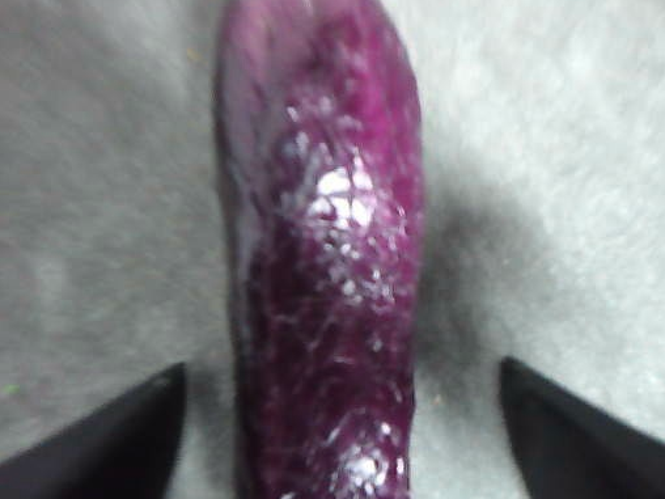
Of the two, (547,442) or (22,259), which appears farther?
(22,259)

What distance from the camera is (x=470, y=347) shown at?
142 millimetres

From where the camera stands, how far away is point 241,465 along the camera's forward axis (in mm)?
114

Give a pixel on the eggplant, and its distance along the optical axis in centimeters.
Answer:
(322,324), 10.4 centimeters

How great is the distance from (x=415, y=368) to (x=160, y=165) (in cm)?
7.7

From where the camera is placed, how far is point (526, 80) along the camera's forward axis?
143 mm

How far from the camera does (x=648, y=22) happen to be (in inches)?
5.70

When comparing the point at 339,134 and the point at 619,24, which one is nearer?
the point at 339,134

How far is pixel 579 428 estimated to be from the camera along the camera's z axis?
96 mm

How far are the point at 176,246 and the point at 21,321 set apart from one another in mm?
39

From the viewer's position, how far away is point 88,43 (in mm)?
141

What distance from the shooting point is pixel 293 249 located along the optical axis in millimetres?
104

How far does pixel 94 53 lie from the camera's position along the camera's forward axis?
5.56 inches

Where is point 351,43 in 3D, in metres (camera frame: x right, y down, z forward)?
(0.003, -0.036, 0.104)

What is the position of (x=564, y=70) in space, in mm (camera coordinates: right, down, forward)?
(56, -43, 143)

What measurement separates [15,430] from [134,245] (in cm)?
5.0

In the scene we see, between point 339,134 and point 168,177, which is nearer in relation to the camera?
point 339,134

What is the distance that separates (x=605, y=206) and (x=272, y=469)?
0.099 metres
